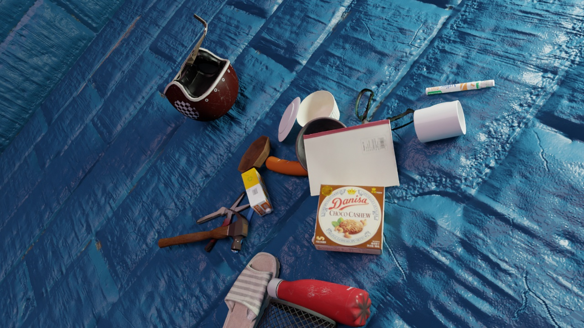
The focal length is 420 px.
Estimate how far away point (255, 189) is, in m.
1.097
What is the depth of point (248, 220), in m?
1.120
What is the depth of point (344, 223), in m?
0.894
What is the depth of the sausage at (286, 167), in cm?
111.3
